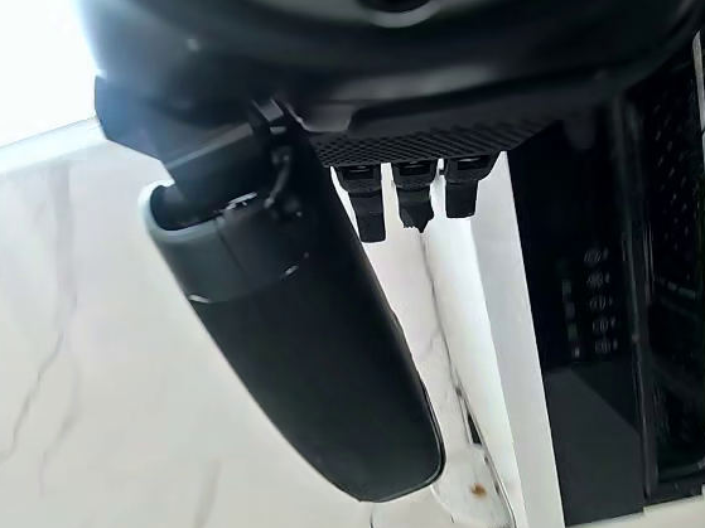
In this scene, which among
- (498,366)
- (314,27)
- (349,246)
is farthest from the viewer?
(498,366)

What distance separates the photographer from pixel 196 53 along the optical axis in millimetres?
47

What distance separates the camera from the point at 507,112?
5.5 cm

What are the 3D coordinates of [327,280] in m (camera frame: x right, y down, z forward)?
(-0.004, 0.003, 0.065)

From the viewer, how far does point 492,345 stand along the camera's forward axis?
1.160 ft

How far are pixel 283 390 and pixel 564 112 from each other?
0.218 feet

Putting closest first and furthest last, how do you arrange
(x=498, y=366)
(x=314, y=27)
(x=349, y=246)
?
(x=314, y=27) < (x=349, y=246) < (x=498, y=366)

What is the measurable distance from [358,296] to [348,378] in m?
0.017

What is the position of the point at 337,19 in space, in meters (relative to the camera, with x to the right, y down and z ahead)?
(-0.002, -0.028, 0.045)

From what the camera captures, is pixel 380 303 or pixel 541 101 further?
pixel 380 303

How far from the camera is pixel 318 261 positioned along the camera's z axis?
0.207 ft

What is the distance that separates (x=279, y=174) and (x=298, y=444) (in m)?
0.058

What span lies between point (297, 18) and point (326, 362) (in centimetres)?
5.3

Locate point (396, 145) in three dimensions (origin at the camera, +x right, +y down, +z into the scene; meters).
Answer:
(0.008, -0.022, 0.072)

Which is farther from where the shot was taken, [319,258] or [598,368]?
[598,368]

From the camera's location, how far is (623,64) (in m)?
0.048

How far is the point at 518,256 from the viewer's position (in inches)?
13.01

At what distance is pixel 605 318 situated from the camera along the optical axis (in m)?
0.363

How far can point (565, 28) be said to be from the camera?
0.045 metres

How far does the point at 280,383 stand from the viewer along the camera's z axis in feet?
0.236

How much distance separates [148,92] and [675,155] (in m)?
0.445
